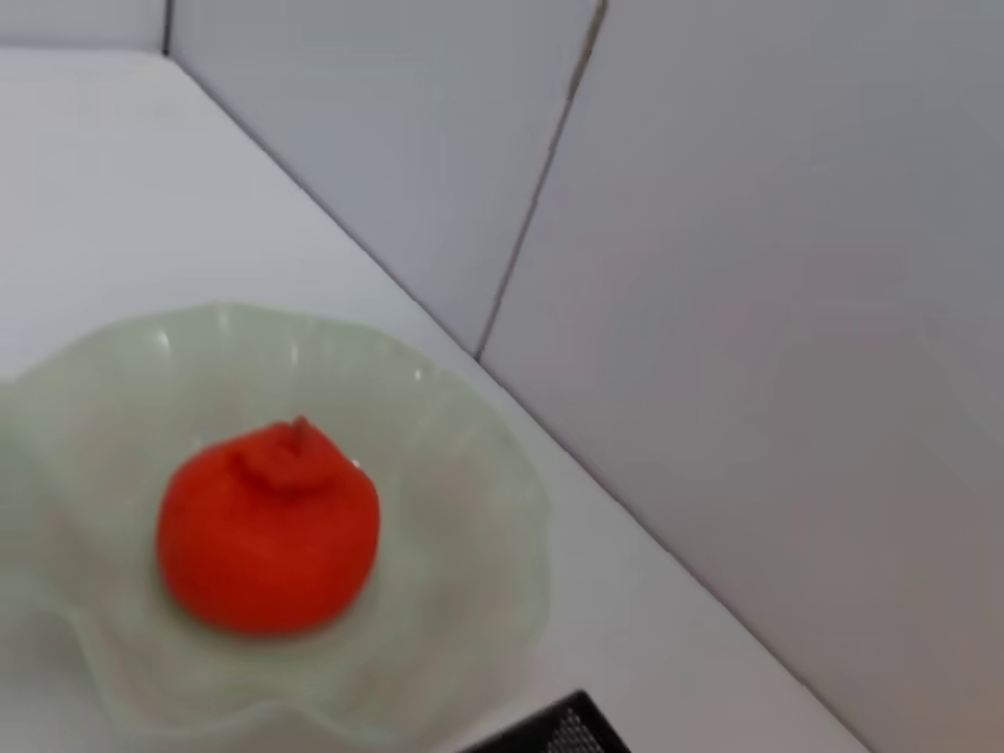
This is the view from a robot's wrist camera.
The width across the orange works out to 83 millimeters.
Relative to the camera, the orange sits at a depth of 352 millimeters.
Going straight from the pale green fruit plate at pixel column 479, row 472 to the orange at pixel column 267, row 526 covers 105 millimeters.
